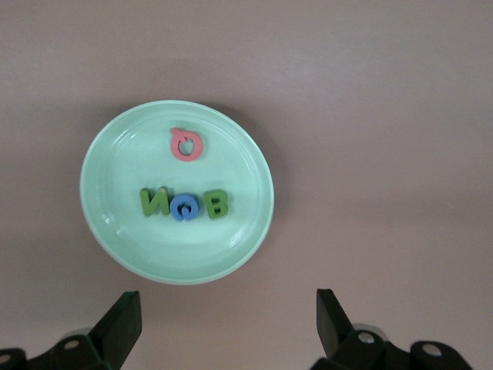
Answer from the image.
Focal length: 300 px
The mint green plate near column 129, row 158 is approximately 0.20 m in width.
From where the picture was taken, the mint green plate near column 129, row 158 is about 0.31 m away.
